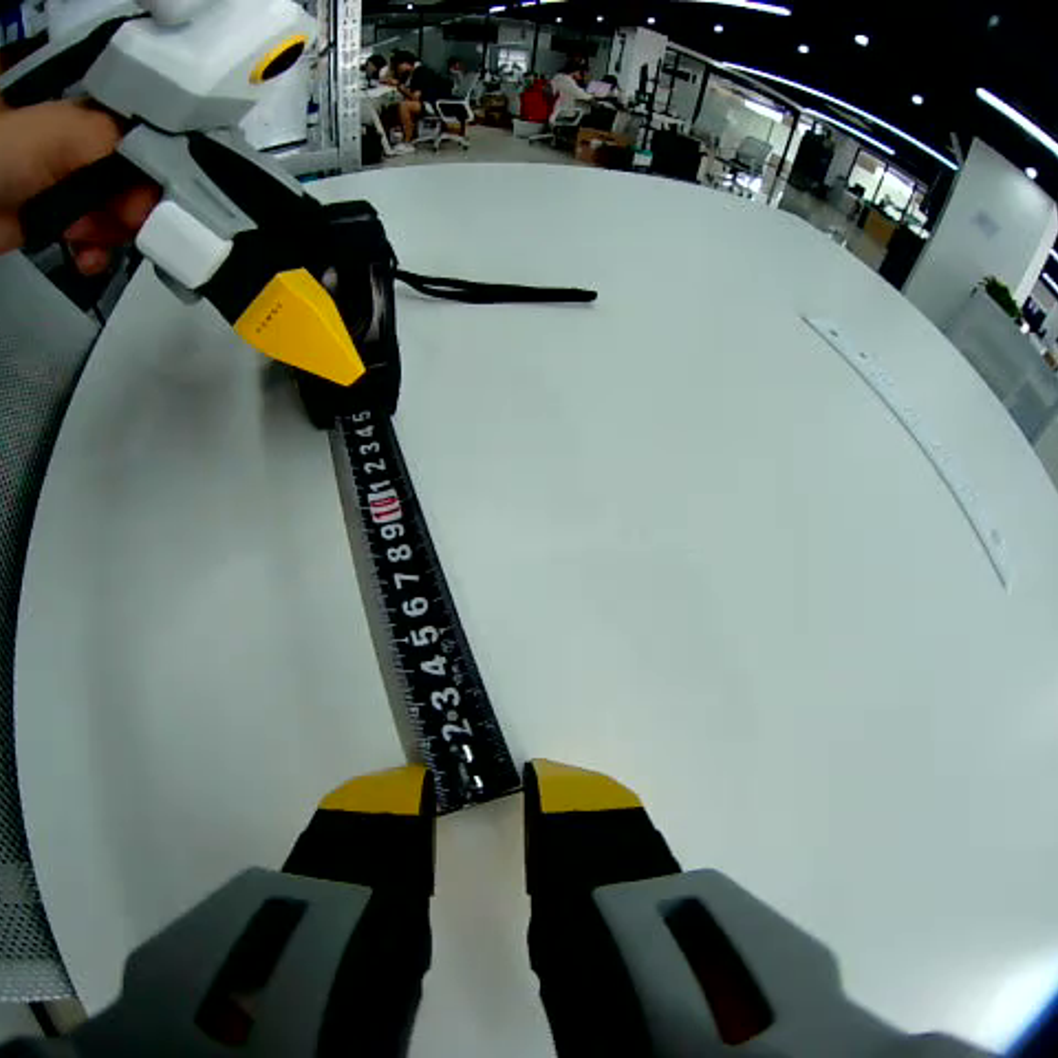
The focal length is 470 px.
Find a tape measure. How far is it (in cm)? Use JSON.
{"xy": [439, 695], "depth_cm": 12.1}
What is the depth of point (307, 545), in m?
0.160
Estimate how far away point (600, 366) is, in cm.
22.4
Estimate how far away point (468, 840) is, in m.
0.113
